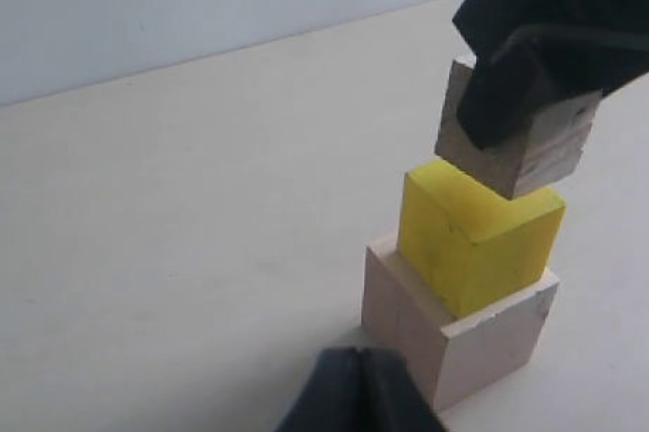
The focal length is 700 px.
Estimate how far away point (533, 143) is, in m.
0.293
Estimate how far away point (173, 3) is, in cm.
63.5
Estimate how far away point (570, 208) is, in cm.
55.6
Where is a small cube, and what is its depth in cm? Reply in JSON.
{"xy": [454, 356], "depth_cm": 38.0}
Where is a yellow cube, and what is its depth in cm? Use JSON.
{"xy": [476, 245], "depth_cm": 32.9}
